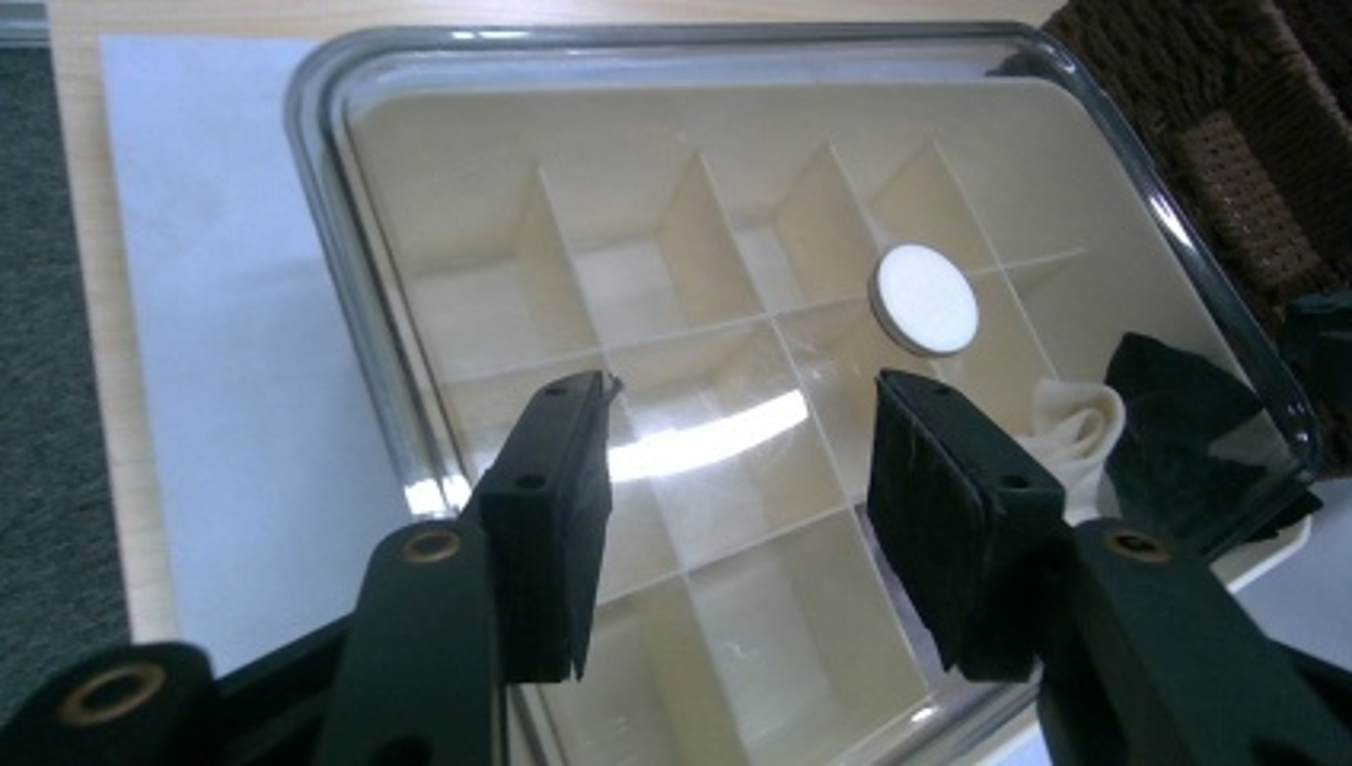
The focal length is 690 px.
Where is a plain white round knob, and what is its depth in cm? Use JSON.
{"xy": [923, 295], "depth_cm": 20.1}
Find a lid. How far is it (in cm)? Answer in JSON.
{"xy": [617, 199], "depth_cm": 24.2}
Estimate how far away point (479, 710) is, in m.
0.049
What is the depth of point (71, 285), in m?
0.784
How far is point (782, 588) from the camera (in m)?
0.238
